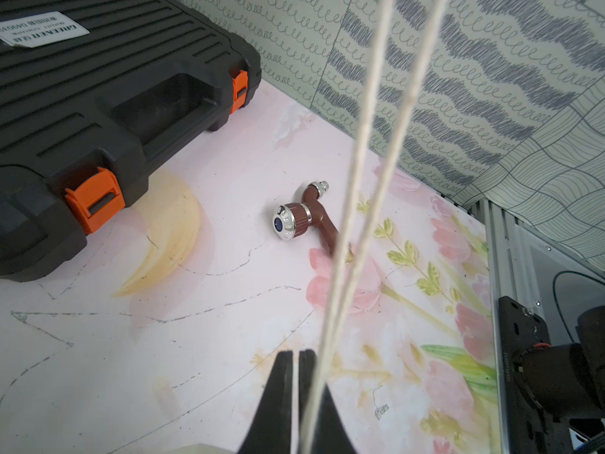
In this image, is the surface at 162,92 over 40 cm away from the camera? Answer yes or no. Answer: No.
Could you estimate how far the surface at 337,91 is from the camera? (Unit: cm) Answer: Roughly 50.6 cm.
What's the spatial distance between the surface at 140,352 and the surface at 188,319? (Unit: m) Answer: Roughly 0.041 m.
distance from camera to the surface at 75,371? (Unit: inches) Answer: Roughly 7.3 in.
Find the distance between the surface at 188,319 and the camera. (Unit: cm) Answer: Roughly 22.8 cm.
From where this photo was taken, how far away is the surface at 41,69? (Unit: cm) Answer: Roughly 21.1 cm.
